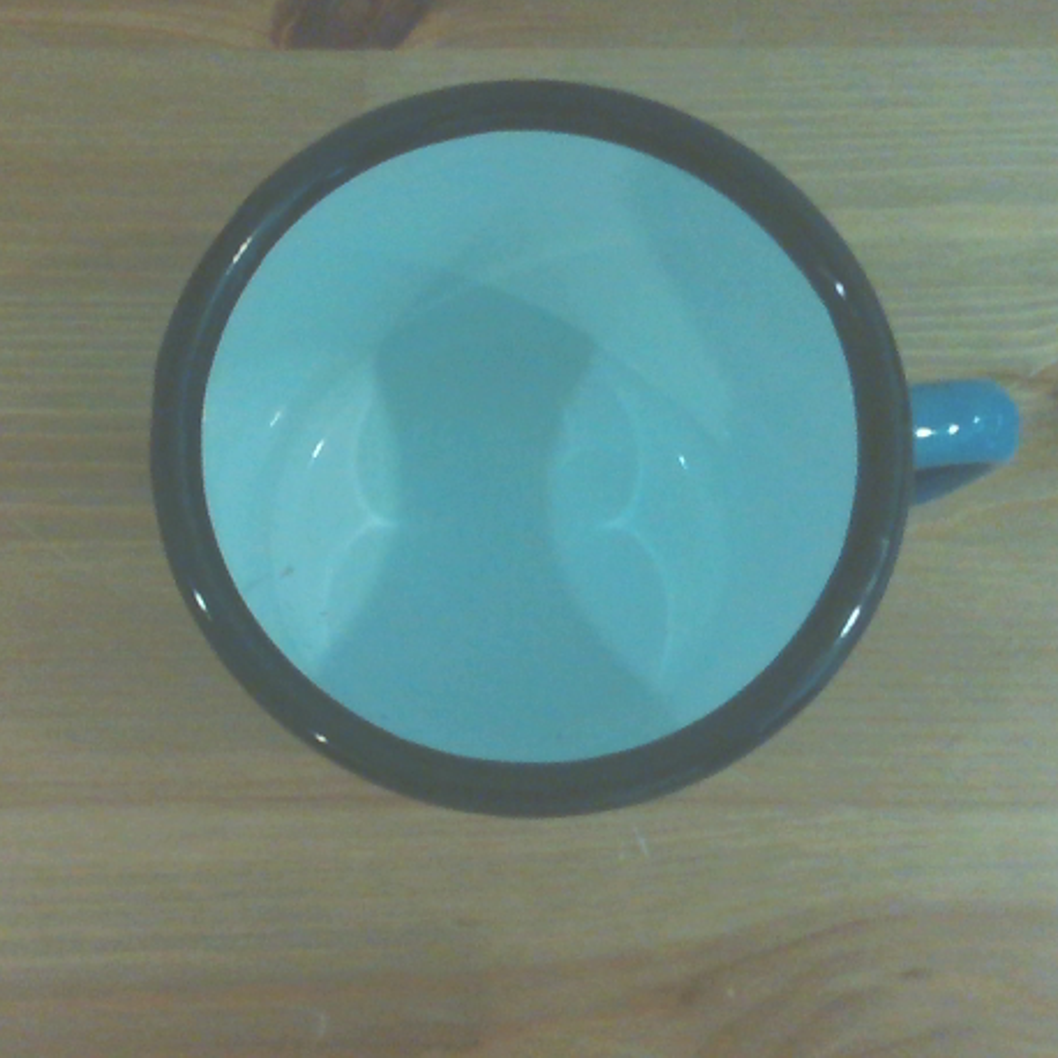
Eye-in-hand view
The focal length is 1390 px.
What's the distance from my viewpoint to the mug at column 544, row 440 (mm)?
Estimated at 244 mm.
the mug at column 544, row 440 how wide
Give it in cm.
Just about 8.9 cm.
